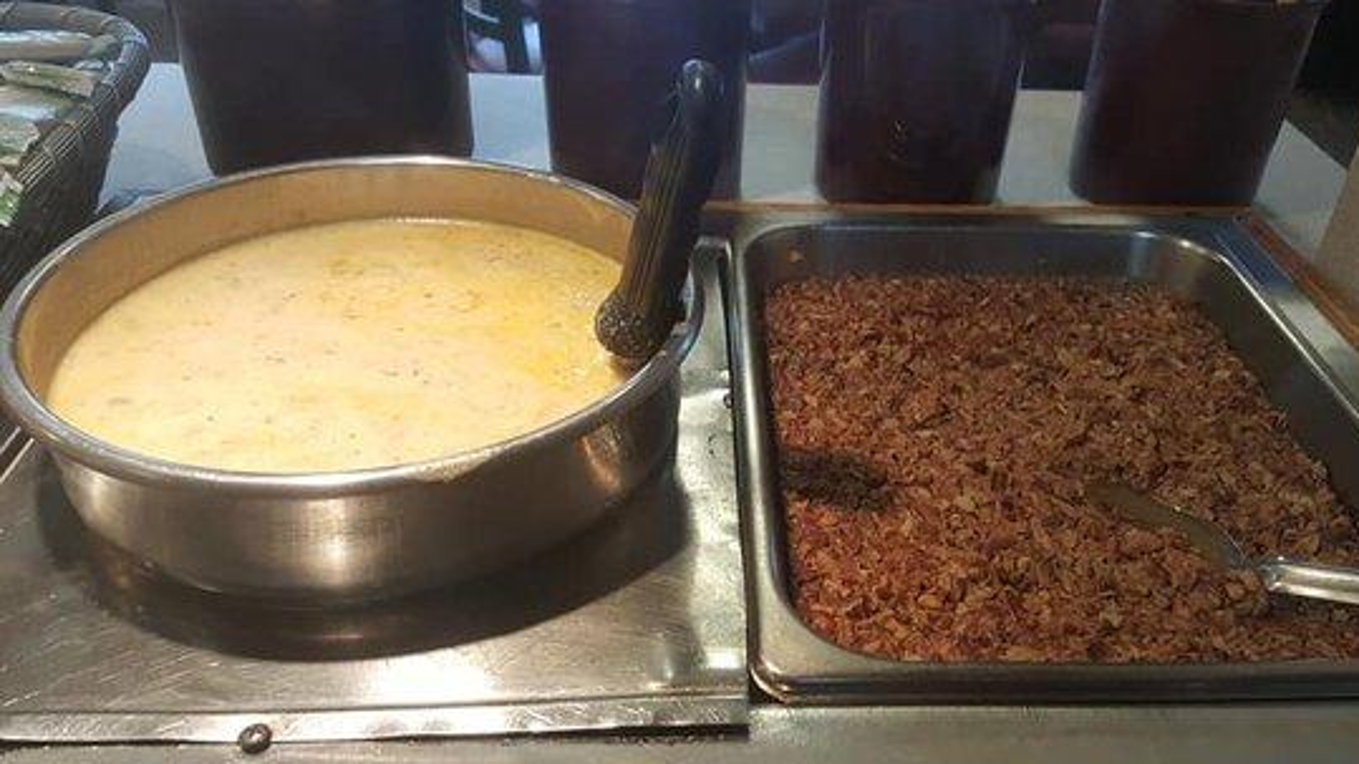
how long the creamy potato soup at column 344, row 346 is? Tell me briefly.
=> Roughly 258 mm.
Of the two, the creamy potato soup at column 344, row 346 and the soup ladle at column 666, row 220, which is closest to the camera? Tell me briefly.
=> Should be the soup ladle.
